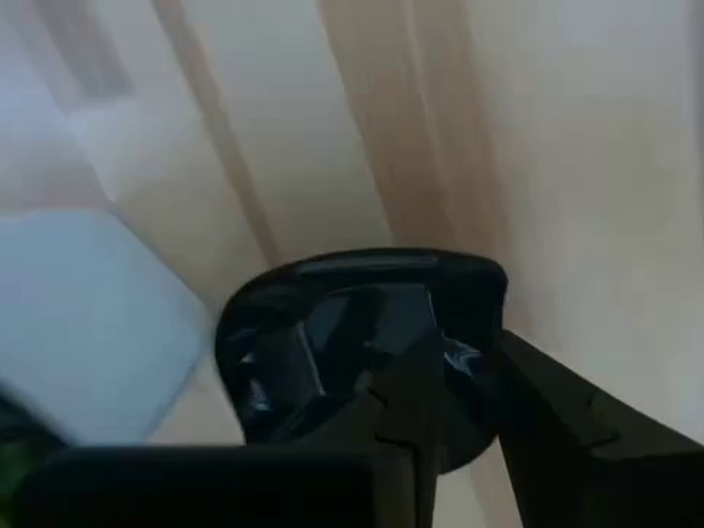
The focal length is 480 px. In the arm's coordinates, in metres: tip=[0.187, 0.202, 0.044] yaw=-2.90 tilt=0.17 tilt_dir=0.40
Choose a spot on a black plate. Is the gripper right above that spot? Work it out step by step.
Black plate: pixel (355, 345)
Spot straight below the gripper: (475, 307)
Error right in the picture ≈ -0.033 m
Error up in the picture ≈ -0.012 m
Picture right, in the arm's axes = (cos(yaw), sin(yaw)) = (cos(-2.90), sin(-2.90)) = (-0.971, -0.239)
Picture up, in the arm's axes = (-sin(yaw), cos(yaw)) = (0.239, -0.971)
Move = error right × picture right + error up × picture up = -0.033 × (-0.971, -0.239) + (-0.012) × (0.239, -0.971) = (0.029, 0.020) m
Goal = tip + move = (0.187, 0.202) + (0.029, 0.020) = (0.216, 0.222) m
Length of the move = √(0.029² + 0.020²) = 0.035 m
Lined up (within 0.02 m)? 0.035 ≥ 0.02, so no
